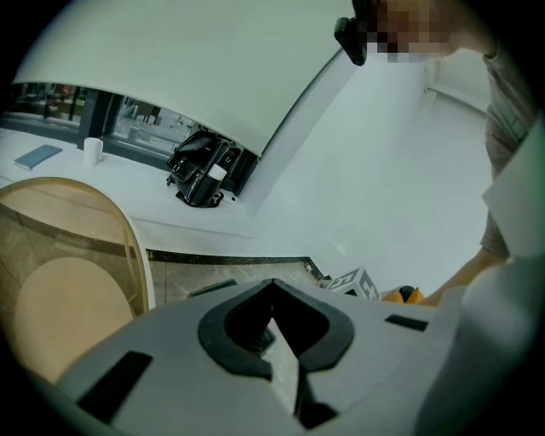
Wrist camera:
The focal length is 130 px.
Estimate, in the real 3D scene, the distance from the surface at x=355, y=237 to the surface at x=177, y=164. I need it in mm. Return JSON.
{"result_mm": 1435}

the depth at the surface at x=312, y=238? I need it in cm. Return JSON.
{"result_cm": 112.0}

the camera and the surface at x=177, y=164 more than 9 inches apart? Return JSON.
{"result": true}

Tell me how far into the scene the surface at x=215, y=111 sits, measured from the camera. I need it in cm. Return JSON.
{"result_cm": 42.8}

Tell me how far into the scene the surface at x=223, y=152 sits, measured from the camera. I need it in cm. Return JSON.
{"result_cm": 46.1}

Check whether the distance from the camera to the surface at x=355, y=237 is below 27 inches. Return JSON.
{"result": false}

